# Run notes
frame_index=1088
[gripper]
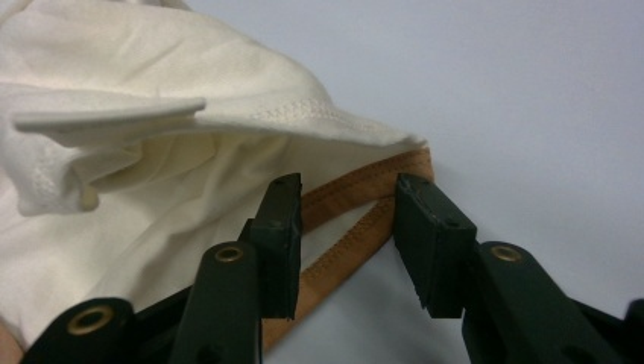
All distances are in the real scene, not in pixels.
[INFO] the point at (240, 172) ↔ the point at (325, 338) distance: 60 millimeters
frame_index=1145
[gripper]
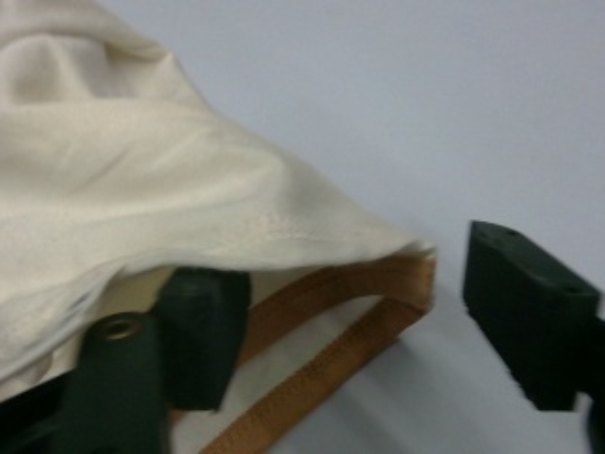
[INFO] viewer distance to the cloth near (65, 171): 134 millimeters
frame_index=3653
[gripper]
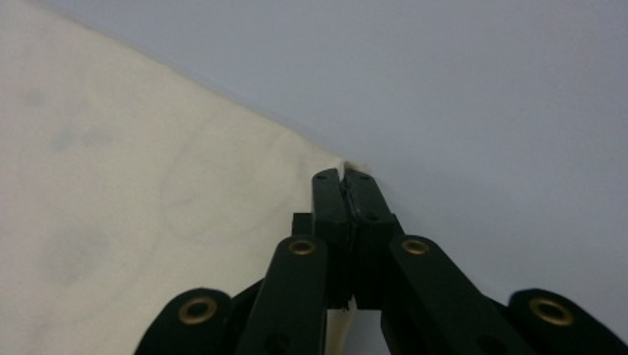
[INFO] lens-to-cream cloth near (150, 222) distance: 119 millimeters
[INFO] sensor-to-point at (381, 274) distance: 78 millimeters
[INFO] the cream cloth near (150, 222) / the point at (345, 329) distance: 81 millimeters
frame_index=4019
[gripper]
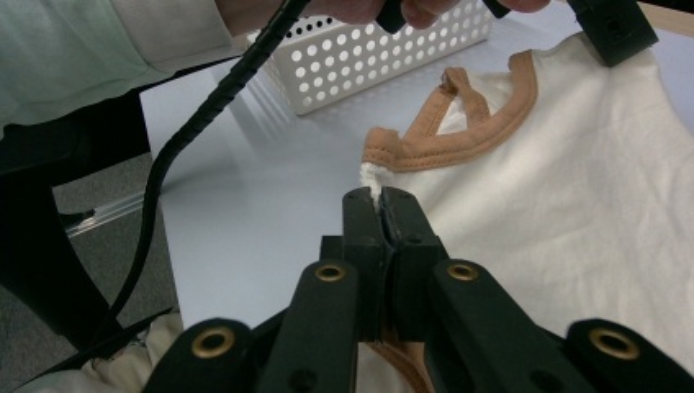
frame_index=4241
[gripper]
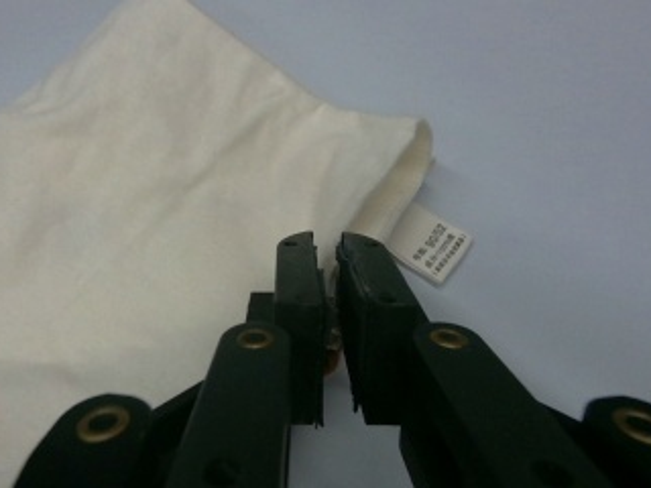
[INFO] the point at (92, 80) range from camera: 153 millimeters
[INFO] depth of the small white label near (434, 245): 136 millimeters
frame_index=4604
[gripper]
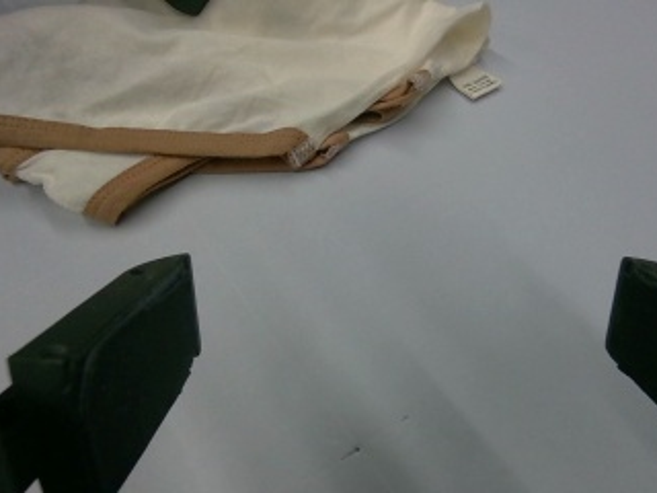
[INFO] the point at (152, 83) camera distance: 227 millimeters
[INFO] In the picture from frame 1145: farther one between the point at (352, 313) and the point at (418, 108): the point at (418, 108)
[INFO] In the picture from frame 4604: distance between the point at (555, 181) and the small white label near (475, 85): 69 millimeters
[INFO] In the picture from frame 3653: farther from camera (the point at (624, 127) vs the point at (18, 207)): the point at (624, 127)
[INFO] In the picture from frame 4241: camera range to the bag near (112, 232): 120 millimeters
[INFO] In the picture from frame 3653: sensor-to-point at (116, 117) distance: 144 millimeters
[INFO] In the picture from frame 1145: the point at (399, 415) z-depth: 114 millimeters
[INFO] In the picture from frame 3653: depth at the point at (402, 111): 147 millimeters
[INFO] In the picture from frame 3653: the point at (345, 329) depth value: 83 millimeters
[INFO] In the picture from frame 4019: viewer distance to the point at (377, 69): 341 millimeters
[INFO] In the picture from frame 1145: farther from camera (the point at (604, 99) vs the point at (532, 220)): the point at (604, 99)
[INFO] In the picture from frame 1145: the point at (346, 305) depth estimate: 109 millimeters
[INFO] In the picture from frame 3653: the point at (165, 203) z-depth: 123 millimeters
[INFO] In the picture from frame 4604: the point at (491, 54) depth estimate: 232 millimeters
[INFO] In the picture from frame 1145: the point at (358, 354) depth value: 101 millimeters
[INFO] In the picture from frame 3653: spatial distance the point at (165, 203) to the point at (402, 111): 108 millimeters
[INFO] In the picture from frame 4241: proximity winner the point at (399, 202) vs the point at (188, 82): the point at (399, 202)
